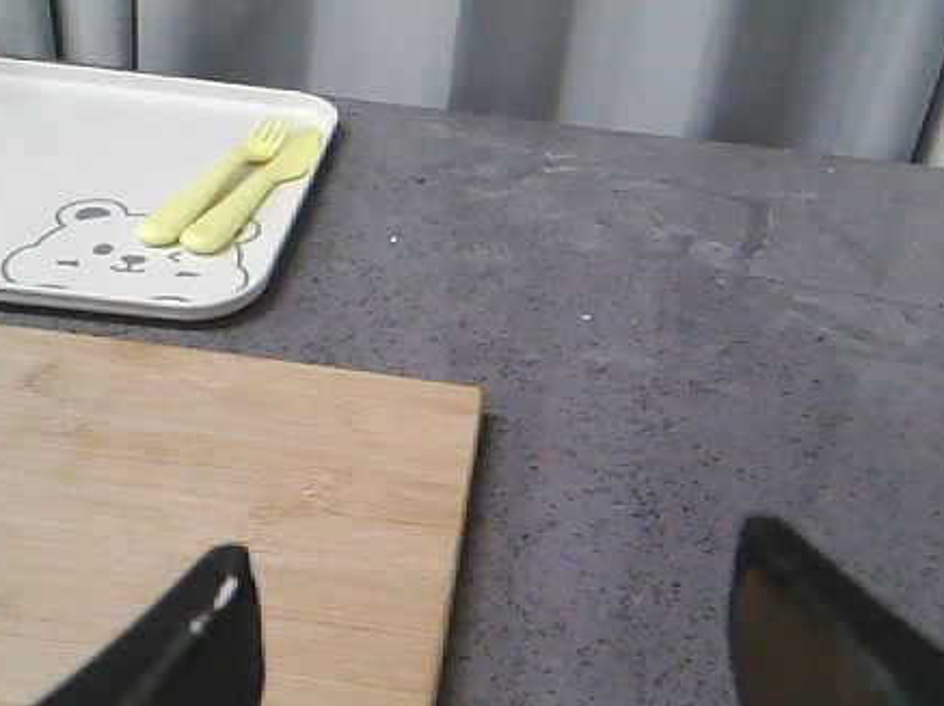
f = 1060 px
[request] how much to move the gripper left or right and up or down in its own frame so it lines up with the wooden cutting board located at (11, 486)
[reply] left by 16.8 cm, then down by 11.3 cm
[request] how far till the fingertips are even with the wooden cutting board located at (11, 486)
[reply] 22.8 cm
